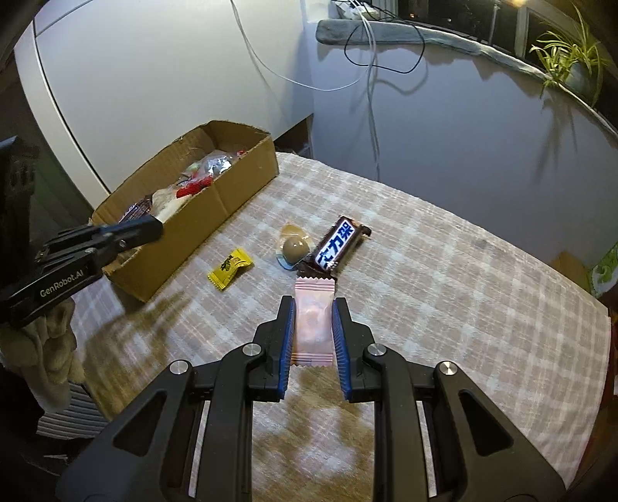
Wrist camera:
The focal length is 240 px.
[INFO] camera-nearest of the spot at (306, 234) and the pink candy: pink candy
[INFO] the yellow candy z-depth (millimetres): 229
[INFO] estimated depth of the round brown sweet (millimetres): 234
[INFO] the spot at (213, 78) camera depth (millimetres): 371
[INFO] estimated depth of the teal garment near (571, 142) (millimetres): teal garment not found
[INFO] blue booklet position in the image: blue booklet not visible
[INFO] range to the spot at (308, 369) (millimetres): 179
